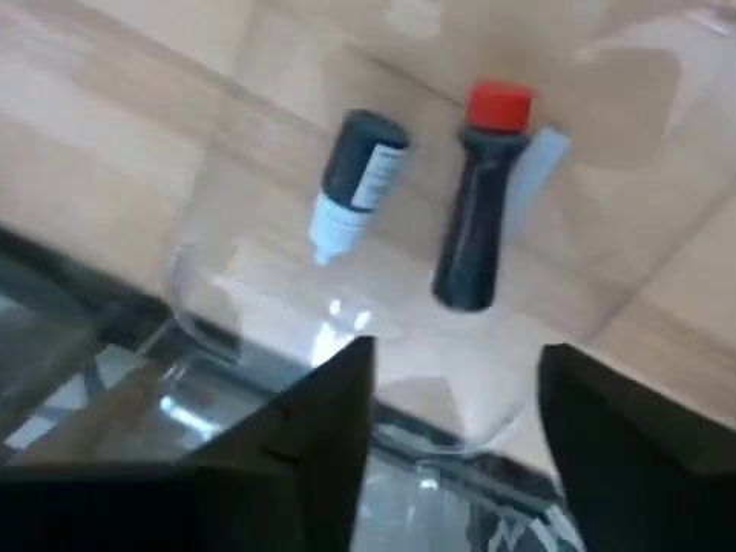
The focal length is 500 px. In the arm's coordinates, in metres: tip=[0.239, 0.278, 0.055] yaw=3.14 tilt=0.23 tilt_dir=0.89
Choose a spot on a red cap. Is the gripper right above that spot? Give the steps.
Red cap: at (499, 106)
Spot straight below the gripper: (470, 258)
Gap right in the picture ≈ 0.004 m
Gap up in the picture ≈ 0.044 m
Picture right, in the arm's axes = (cos(yaw), sin(yaw)) = (cos(3.14), sin(3.14)) = (-1.000, 0.002)
Picture up, in the arm's axes = (-sin(yaw), cos(yaw)) = (-0.002, -1.000)
Move = gap right * picture right + gap up * picture up = 0.004 * (-1.000, 0.002) + 0.044 * (-0.002, -1.000) = (-0.004, -0.044) m
Goal = tip + move = (0.239, 0.278) + (-0.004, -0.044) = (0.235, 0.234) m
Distance to move = sqrt((-0.004)^2 + (-0.044)^2) = 0.044 m
Lined up (within 0.02 m)? 0.044 >= 0.02, so no
